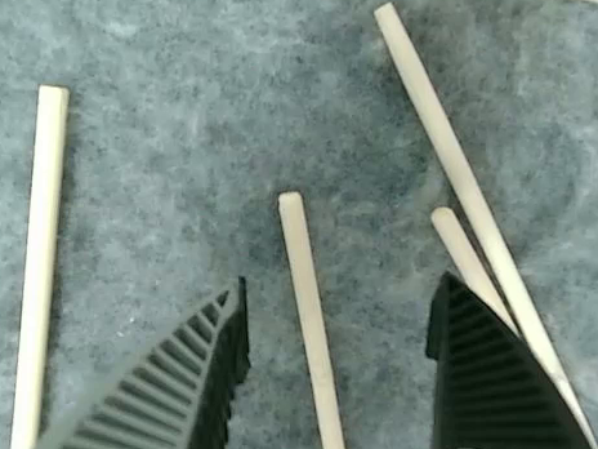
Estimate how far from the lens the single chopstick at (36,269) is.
about 12.6 cm
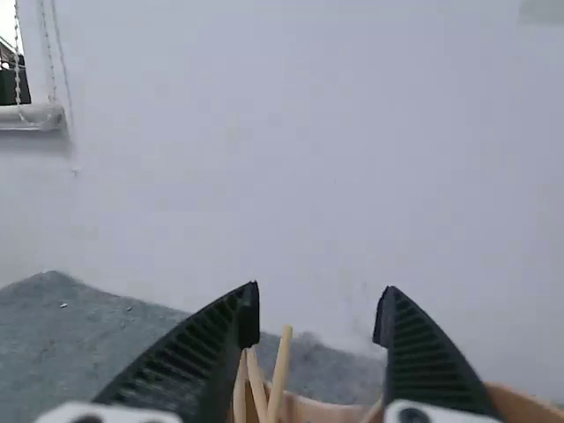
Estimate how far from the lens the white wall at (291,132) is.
about 37.9 cm
